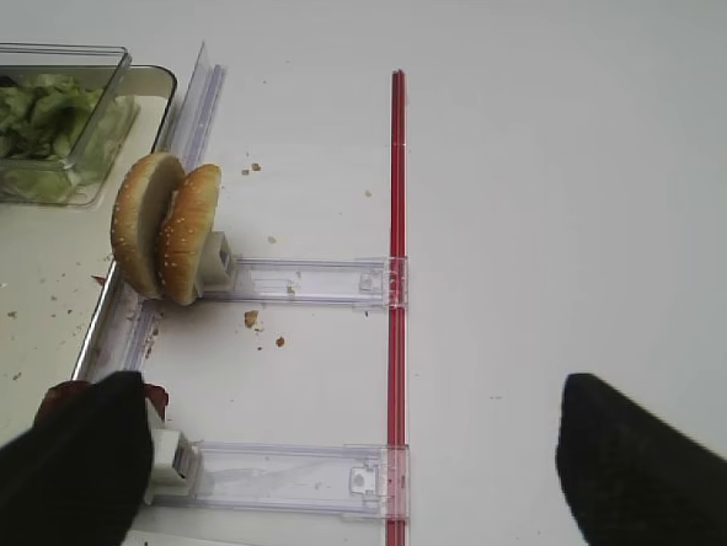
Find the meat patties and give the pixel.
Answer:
(63, 401)

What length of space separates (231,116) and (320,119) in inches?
2.86

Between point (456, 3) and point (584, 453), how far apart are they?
526mm

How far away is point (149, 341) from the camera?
0.378m

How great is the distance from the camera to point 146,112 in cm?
49.0

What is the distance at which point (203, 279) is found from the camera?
36.9 cm

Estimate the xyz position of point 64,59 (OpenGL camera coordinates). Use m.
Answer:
(-0.233, 0.166, -0.464)

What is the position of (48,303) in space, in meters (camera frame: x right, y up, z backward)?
(-0.208, -0.020, -0.398)

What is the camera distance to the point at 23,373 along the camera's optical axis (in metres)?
0.374

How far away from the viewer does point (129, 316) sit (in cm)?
38.7

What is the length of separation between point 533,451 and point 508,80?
30.1 centimetres

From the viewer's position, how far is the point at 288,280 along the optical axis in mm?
397

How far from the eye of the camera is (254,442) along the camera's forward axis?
34.6cm

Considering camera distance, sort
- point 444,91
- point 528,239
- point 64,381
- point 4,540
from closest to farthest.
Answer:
point 4,540 → point 64,381 → point 528,239 → point 444,91

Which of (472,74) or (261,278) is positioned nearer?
(261,278)

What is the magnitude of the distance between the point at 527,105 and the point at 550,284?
16.6cm

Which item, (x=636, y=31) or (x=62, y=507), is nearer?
(x=62, y=507)

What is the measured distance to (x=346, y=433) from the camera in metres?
0.346
